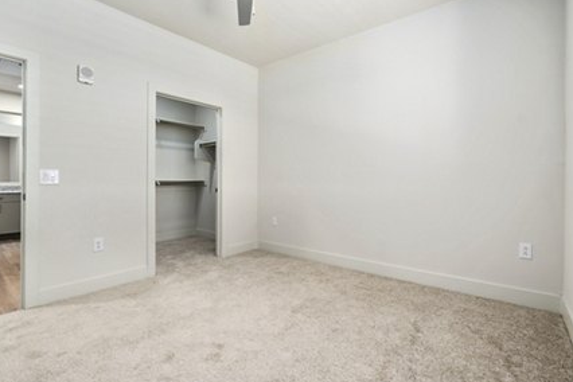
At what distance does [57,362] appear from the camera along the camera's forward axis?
1843mm

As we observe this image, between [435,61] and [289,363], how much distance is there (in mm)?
2778

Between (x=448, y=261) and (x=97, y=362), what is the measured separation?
2746mm

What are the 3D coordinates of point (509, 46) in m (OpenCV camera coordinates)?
(1.85, -1.20, 2.29)

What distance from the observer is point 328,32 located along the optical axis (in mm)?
3245

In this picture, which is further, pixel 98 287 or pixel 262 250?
pixel 262 250

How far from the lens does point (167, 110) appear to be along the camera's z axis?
5101mm

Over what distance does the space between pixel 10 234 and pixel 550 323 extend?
7.25 m

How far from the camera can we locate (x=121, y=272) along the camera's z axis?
310 centimetres

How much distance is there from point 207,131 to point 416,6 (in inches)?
147

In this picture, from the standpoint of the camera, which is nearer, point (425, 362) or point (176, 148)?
point (425, 362)

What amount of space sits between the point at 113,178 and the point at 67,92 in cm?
84

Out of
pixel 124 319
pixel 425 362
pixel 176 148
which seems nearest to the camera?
pixel 425 362

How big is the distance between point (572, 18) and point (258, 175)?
11.8 ft

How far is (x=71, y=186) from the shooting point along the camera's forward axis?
278cm

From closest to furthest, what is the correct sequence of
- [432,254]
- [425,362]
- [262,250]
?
1. [425,362]
2. [432,254]
3. [262,250]

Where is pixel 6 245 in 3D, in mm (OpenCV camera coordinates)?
(-4290, 815, 4952)

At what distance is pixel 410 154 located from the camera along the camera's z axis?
9.49 feet

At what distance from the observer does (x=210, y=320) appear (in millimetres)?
2289

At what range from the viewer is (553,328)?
6.44 feet

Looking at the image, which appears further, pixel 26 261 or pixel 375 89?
pixel 375 89

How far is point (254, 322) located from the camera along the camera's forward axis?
7.37 ft

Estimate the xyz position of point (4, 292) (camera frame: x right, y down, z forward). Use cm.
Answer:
(-258, 92, 299)
